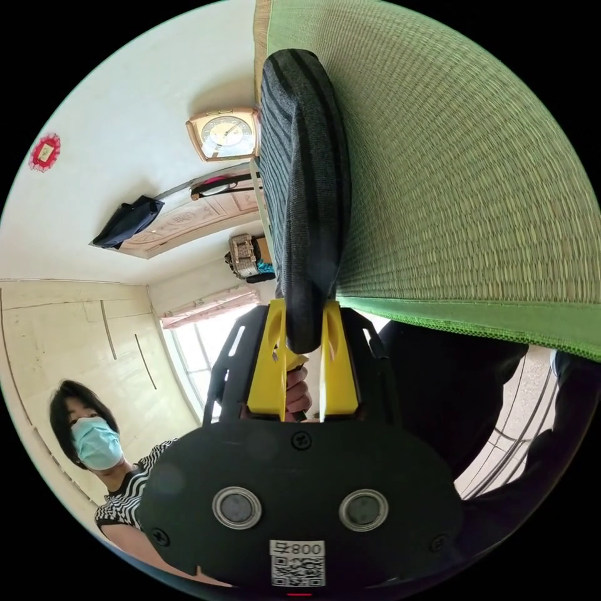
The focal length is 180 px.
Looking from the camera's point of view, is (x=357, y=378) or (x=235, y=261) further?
(x=235, y=261)

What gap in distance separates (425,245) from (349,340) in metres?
0.085

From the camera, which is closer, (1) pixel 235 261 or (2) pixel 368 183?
(2) pixel 368 183

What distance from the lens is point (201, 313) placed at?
9.877 ft

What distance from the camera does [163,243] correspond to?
174.4 cm

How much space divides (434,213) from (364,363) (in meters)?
0.101

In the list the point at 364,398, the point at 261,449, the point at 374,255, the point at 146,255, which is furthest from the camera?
the point at 146,255

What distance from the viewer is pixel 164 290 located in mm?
2856

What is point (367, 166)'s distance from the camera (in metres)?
0.128

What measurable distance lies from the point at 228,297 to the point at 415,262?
3.211m

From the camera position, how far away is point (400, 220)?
114 millimetres

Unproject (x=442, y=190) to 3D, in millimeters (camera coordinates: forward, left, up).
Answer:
(71, -84, 69)

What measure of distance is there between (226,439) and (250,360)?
3.7 centimetres

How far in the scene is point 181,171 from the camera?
77.4cm

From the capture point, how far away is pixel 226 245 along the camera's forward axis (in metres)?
2.443

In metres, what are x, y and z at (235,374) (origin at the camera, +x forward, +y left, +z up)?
(0.070, 0.029, -0.030)

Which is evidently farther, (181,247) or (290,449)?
(181,247)

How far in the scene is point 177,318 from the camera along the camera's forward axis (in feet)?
9.730

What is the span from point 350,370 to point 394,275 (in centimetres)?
10.3

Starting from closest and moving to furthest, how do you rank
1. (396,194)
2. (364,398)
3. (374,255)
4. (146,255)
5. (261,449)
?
(261,449)
(364,398)
(396,194)
(374,255)
(146,255)

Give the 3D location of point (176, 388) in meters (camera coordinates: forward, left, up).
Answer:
(3.105, 2.828, -1.853)

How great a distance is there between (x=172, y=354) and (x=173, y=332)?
18.95 inches

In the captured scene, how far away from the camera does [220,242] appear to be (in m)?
2.258
